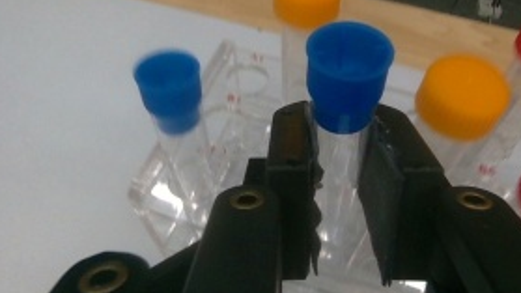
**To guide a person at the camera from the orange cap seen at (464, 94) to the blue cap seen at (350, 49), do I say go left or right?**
Left

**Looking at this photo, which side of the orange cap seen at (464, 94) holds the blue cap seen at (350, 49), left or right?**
Left

